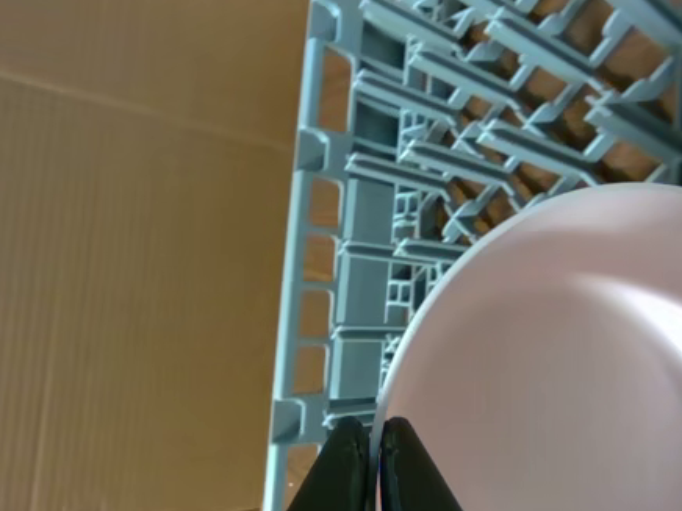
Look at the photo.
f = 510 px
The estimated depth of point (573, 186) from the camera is 11.1 in.
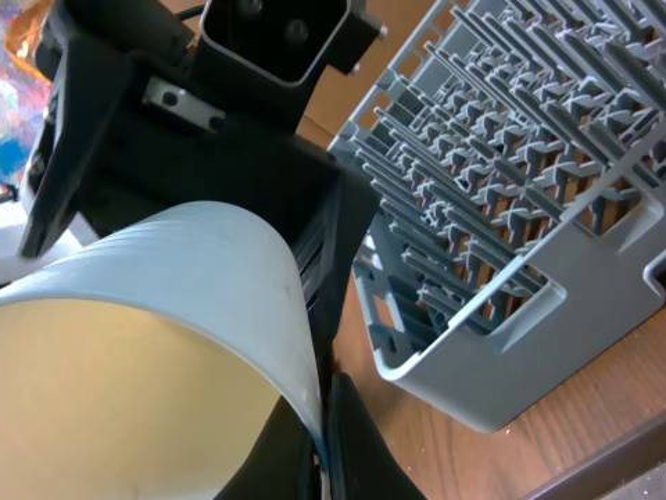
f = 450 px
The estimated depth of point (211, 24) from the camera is 6.0 in.
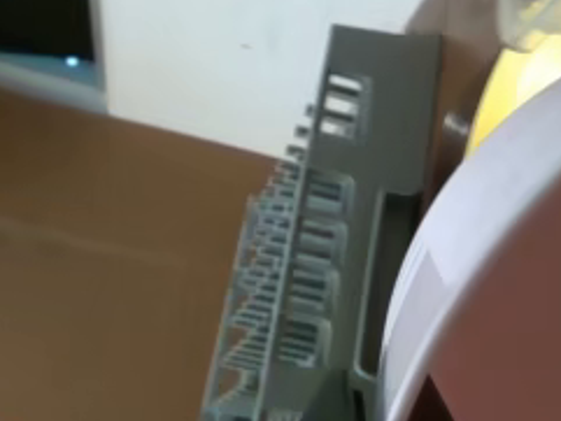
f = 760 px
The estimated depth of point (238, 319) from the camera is 40.2 in.
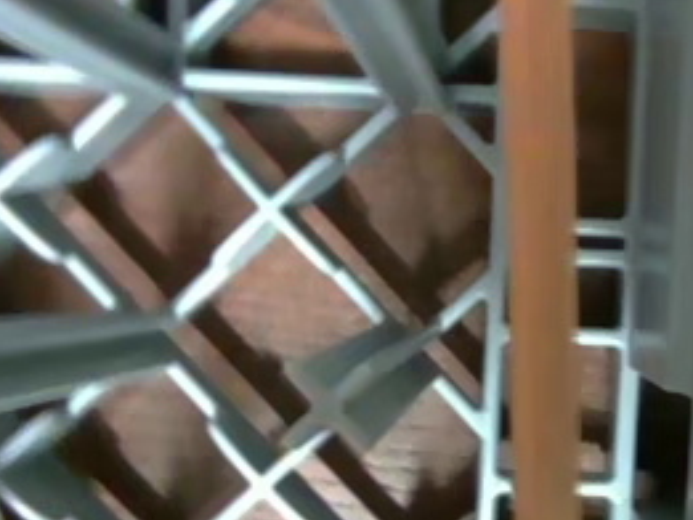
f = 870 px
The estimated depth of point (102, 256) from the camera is 8.0 in.
